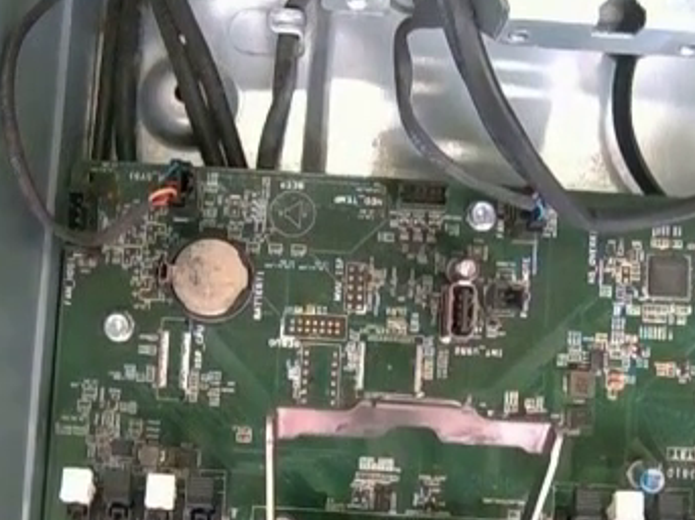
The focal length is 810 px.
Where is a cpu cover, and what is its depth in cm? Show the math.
Position in the image: (399, 429)
Edges: (275, 414), (549, 429)
Size in the image = √((549 - 275)² + (429 - 414)²) = 274 px
Real size ≈ 7.3 cm
Depth = focal length × real size / size in the image = 810 × 7.3 / 274 = 21.6 cm
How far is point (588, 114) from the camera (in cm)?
23.3
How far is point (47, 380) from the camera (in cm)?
21.2
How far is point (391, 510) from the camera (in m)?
0.21
